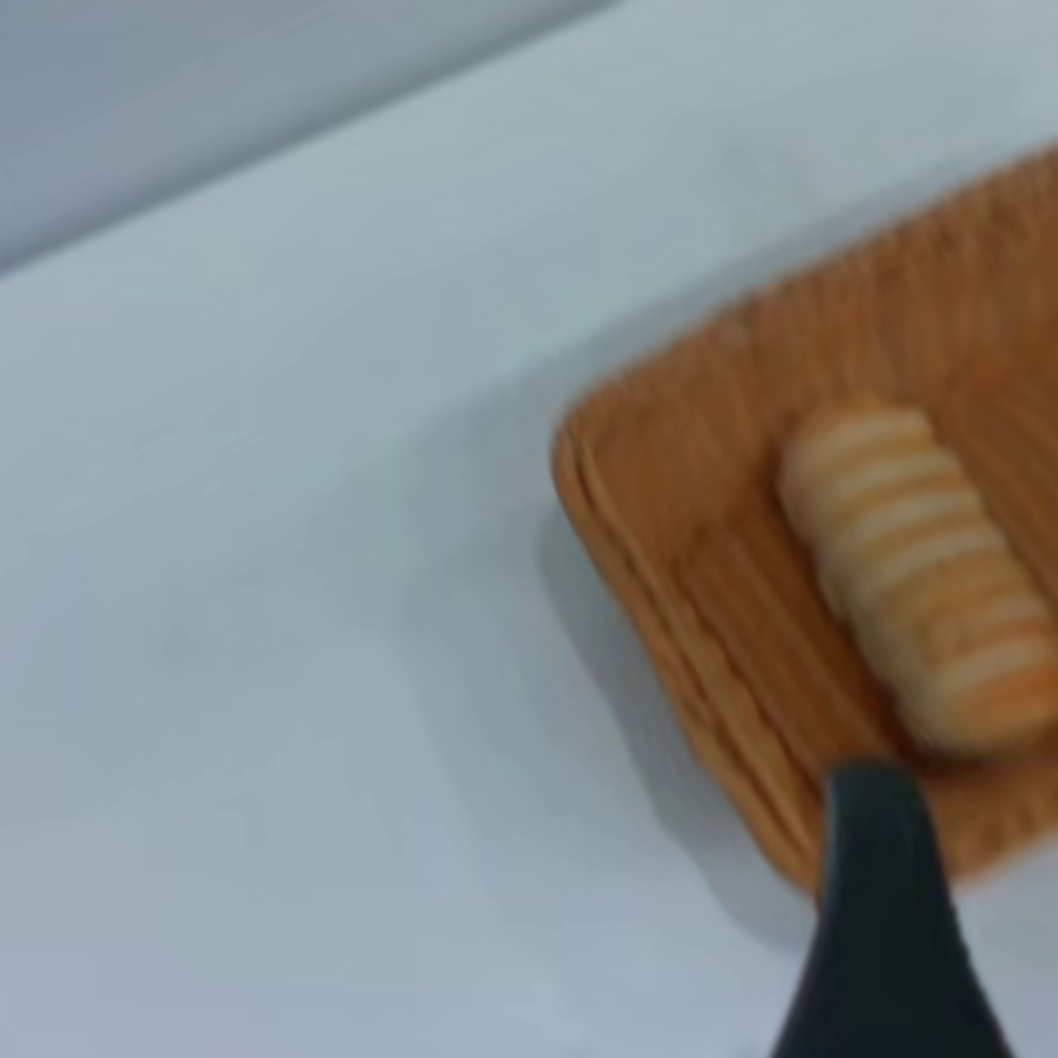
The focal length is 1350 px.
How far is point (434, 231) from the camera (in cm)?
58.1
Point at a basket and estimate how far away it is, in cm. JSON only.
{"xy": [654, 581], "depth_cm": 42.0}
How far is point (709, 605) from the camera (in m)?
0.510
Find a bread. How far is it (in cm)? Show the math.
Pixel: (926, 576)
Edge pixels: (822, 415), (1023, 744)
Apparent size = √((1023 − 822)² + (744 − 415)²) = 386 px
Physical size ≈ 14.1 cm
Distance from the camera = focal length × physical size / apparent size = 1350 × 14.1 / 386 = 49.3 cm
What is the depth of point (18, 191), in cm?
57.7
